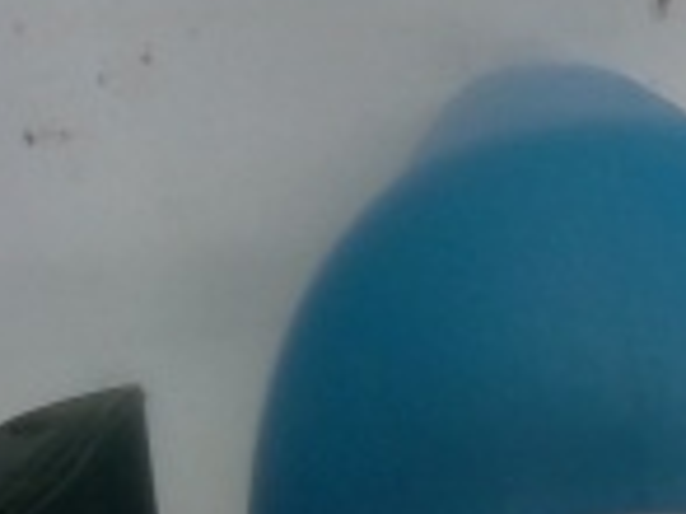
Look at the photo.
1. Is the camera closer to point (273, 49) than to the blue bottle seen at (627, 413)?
no
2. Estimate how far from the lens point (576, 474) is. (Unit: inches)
roughly 2.8 inches
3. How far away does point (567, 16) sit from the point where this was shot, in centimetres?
roughly 21.1 centimetres
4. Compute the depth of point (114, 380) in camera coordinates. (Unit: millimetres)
roughly 241 millimetres
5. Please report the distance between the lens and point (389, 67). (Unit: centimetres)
roughly 21.9 centimetres
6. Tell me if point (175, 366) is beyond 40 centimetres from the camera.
no
